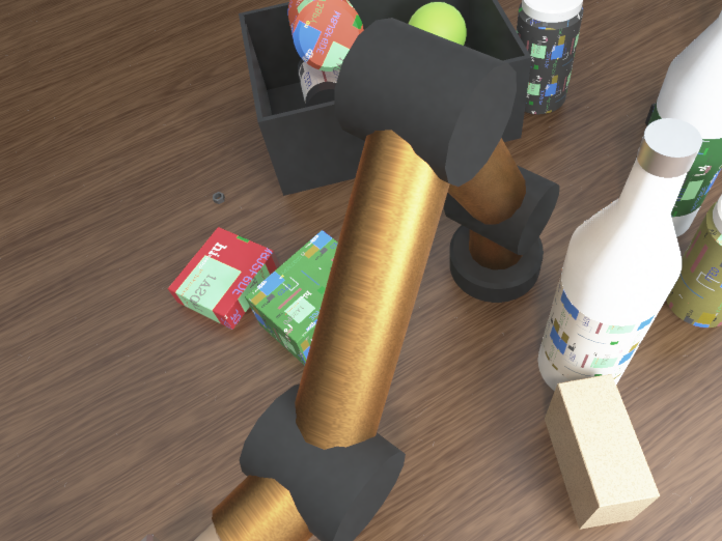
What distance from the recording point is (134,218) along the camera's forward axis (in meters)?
0.757

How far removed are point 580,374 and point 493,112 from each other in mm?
276

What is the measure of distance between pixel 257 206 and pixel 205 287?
0.138m

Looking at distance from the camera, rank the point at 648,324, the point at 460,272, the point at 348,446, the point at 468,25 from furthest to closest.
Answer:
the point at 468,25 → the point at 460,272 → the point at 648,324 → the point at 348,446

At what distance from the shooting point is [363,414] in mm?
369

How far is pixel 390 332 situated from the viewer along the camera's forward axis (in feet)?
1.186

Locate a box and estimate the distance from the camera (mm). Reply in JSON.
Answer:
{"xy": [599, 452], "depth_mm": 460}

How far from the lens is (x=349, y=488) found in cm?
35.5

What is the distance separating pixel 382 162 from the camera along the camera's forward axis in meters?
0.343

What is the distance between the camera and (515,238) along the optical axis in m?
0.534

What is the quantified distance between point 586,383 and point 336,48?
1.360 ft

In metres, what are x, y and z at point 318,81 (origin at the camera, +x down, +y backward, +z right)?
(-0.216, -0.702, -0.048)

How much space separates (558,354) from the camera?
0.524m

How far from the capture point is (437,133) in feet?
1.051

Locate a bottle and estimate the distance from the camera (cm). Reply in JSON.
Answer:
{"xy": [620, 264], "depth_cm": 40.1}

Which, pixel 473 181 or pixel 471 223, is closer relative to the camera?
pixel 473 181

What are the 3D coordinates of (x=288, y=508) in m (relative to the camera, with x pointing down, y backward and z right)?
(0.142, -0.371, -0.043)

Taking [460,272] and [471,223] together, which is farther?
[460,272]

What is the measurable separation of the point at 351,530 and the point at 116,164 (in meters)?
0.611
